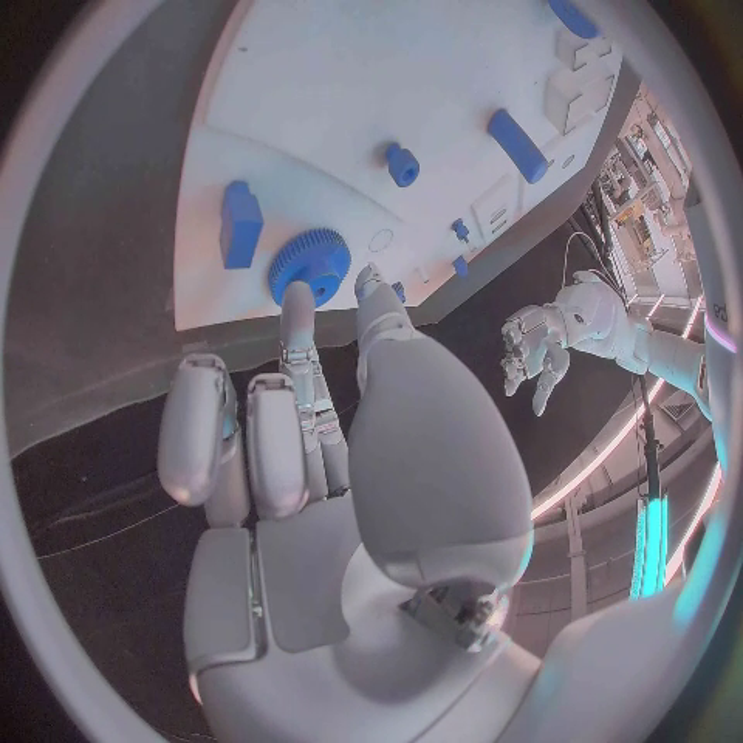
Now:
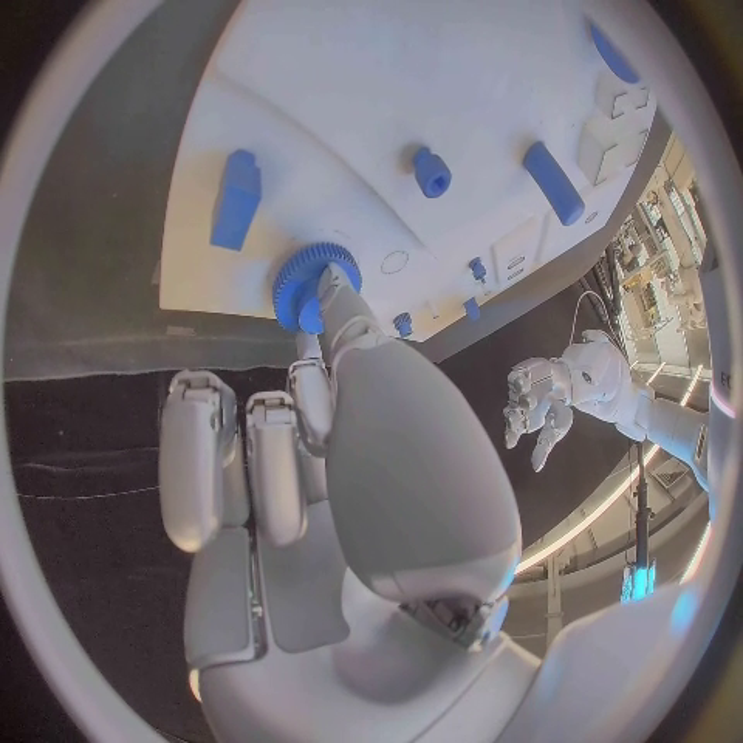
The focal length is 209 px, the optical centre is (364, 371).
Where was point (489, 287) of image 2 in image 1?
[474, 243]
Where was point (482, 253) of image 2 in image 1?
[462, 214]
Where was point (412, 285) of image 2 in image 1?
[400, 257]
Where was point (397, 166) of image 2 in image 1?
[371, 163]
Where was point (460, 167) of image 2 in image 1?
[428, 151]
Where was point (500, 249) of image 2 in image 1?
[480, 207]
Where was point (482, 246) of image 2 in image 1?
[461, 208]
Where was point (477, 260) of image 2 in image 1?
[459, 222]
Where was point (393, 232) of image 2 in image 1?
[376, 216]
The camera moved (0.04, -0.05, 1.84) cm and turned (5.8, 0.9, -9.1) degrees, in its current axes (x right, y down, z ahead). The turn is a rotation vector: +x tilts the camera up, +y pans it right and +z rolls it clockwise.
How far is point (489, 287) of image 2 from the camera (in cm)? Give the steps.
Same point in image 1: (474, 243)
Lens distortion: too large to triangulate
Estimated depth ~ 26.1 cm
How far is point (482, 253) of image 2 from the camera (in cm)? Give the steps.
Same point in image 1: (462, 214)
Lens distortion: too large to triangulate
Estimated depth ~ 17.7 cm
